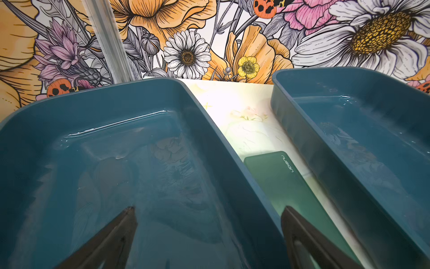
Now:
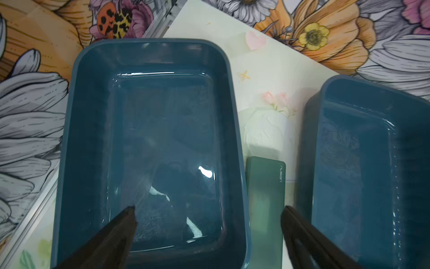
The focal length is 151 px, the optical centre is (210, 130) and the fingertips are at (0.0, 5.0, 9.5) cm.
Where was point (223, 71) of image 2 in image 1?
[185, 102]
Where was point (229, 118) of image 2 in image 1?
[204, 130]
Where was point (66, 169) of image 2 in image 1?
out of view
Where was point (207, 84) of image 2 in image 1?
[172, 117]
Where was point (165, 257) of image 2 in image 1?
out of view
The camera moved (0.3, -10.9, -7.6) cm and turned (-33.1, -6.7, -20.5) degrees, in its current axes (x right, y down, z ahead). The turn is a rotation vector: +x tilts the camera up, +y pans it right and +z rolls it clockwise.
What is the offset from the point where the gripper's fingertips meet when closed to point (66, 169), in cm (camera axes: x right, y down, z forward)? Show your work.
Match in image 1: out of view, so can't triangulate
Estimated depth ≈ 19.9 cm
Right of the camera ≈ -19.0 cm
Down from the camera ≈ 4.8 cm
From the fingertips = (right, down, depth) − fingertips = (-19.0, 4.8, 19.9) − (0.0, 5.0, 9.5) = (-19.0, -0.2, 10.4) cm
Is that point where the fingertips would close? no
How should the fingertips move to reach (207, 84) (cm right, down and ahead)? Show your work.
Match in image 1: (172, 117)
Lens distortion: small
Without the rotation = (172, 117) rotated by (33.1, 6.7, 20.5) degrees = (210, 1)
Parallax in y = 1 − 84 = -83 px
Pixels from centre = 1 − 130 = -129 px
Depth = (focal length × move down − pixels from centre × move ahead) / parallax = (151 × (-10.9) − (-129) × (-7.6)) / (-83) = (-1645.9 − 980.4) / (-83) = -2626.3 / (-83) = 31.6 cm
Right of the camera ≈ -0.6 cm
Down from the camera ≈ -9.0 cm
From the fingertips = (right, down, depth) − fingertips = (-0.6, -9.0, 31.6) − (0.0, 5.0, 9.5) = (-0.6, -14.0, 22.1) cm
Is that point where the fingertips would close? no
